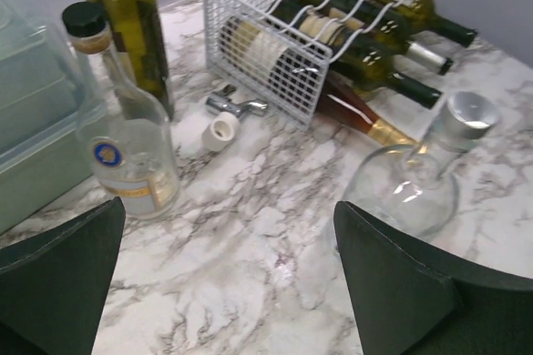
If the only one of the silver cap at x=469, y=115 and the marble left unmoved is the one nearest the lens, is the marble left unmoved?
1. yes 2. no
2
Does nudging the silver cap at x=469, y=115 on its right side, as the camera sees it, move it closer or farther, relative to the marble?
1. farther 2. closer
2
If the photo were flipped upside down, which of the silver cap at x=469, y=115 or the marble would end up nearer the bottom edge?
1. the silver cap 2. the marble
1
To bring the silver cap at x=469, y=115 toward the marble, should the gripper drag it rightward in the image?
1. no 2. yes
1
If each object's y is its pixel distance from the top edge of the image, which is farther from zero, the marble or the silver cap at x=469, y=115?
1. the silver cap 2. the marble
2
If the marble were put where the silver cap at x=469, y=115 is and the silver cap at x=469, y=115 where the marble is, would the silver cap at x=469, y=115 be moving toward the camera?
1. no 2. yes
1
